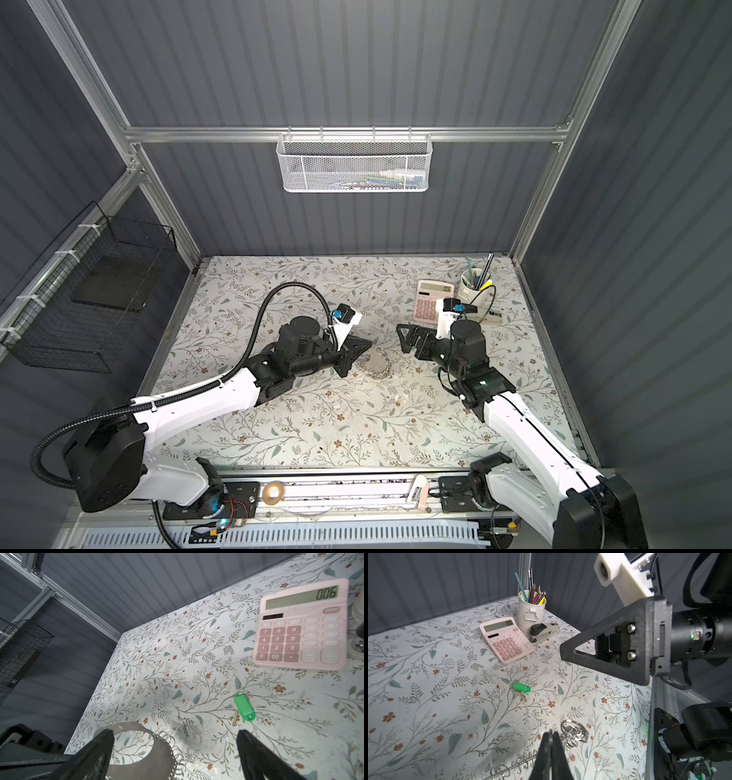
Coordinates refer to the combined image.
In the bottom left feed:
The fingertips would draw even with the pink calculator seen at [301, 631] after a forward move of 6.3in.
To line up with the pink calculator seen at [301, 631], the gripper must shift right.
